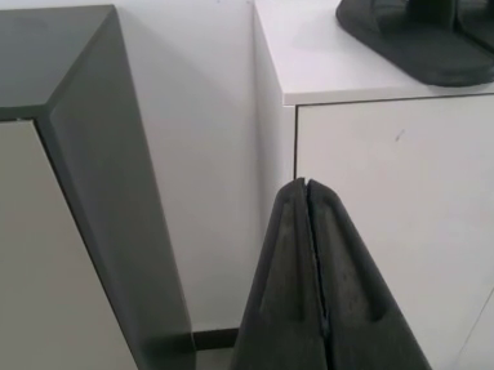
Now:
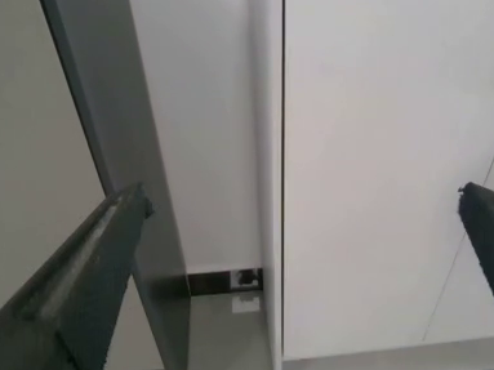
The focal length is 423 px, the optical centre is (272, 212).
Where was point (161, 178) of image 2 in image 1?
[168, 255]
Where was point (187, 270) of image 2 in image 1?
[192, 328]
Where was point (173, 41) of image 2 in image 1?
[179, 133]
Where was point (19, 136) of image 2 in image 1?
[29, 275]
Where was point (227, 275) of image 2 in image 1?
[235, 332]
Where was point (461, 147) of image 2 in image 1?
[467, 268]
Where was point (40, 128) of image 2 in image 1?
[49, 268]
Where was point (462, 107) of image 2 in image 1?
[469, 237]
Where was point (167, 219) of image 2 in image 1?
[173, 292]
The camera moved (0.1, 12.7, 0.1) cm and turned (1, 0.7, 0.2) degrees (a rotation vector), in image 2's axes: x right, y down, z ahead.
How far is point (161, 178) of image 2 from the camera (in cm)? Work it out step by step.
Same point in image 1: (168, 255)
Lens distortion: small
Without the rotation = (168, 255) rotated by (-1, -0.7, -0.2) degrees = (162, 263)
Shift in y = 263 - 178 = 85 px
Pixels from centre = 263 - 212 = 51 px
Depth = (focal length · move down - pixels from centre · move ahead) / shift = (423 · 12.7 - 51 · 0.1) / 85 = (5372.1 - 5.1) / 85 = 5367 / 85 = 63.1 cm
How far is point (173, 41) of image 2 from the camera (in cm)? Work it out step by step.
Same point in image 1: (179, 133)
Lens distortion: small
Without the rotation = (179, 133) rotated by (-1, -0.7, -0.2) degrees = (174, 141)
Shift in y = 141 - 41 = 100 px
Pixels from centre = 141 - 212 = -71 px
Depth = (focal length · move down - pixels from centre · move ahead) / shift = (423 · 12.7 - (-71) · 0.1) / 100 = (5372.1 - (-7.1)) / 100 = 5379.2 / 100 = 53.8 cm
